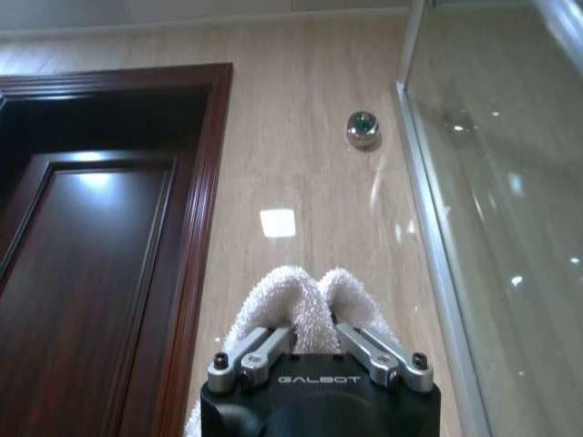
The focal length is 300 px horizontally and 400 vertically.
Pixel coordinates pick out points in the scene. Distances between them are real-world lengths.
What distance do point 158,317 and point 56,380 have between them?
24.4 cm

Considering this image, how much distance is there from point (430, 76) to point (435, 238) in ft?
1.034

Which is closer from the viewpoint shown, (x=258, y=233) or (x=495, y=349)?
(x=495, y=349)

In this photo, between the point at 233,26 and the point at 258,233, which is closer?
the point at 258,233

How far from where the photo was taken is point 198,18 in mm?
1122

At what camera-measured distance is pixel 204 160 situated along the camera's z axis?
0.817 meters

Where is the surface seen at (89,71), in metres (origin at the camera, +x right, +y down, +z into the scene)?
(-0.716, -0.390, 1.024)

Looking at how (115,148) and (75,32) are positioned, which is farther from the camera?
(75,32)

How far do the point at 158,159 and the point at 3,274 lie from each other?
0.474 metres

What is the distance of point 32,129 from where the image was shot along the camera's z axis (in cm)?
101.7

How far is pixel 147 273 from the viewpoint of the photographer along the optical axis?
809mm

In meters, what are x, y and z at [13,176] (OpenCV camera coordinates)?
(-0.913, -0.107, 0.952)

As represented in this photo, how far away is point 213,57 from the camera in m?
1.030

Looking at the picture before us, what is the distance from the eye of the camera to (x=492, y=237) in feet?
1.560

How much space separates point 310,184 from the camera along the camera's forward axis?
30.51 inches

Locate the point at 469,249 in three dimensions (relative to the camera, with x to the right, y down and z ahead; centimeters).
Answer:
(33.4, 4.2, 56.4)

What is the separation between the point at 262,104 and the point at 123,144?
488 mm

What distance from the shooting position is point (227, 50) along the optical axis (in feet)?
3.422

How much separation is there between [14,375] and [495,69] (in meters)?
1.131

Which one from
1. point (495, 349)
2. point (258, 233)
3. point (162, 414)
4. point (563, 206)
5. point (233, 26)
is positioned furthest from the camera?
point (233, 26)

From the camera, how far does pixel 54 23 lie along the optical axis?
1.162 metres

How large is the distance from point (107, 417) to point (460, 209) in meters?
0.834

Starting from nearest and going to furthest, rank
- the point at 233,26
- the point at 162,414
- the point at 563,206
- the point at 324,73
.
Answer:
the point at 563,206, the point at 162,414, the point at 324,73, the point at 233,26
